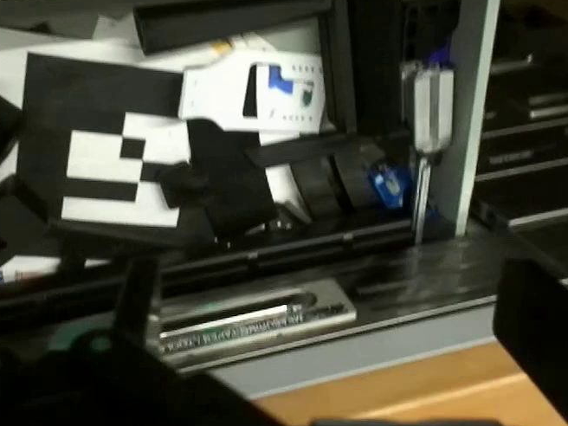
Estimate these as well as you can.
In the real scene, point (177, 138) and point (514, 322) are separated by 41 centimeters, point to point.
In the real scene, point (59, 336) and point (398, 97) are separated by 34 centimeters, point to point.
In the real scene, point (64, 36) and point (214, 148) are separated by 15 centimeters, point to point.
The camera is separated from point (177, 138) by 54 centimeters.
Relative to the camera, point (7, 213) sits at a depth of 48 centimeters.
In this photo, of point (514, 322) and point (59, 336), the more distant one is point (59, 336).
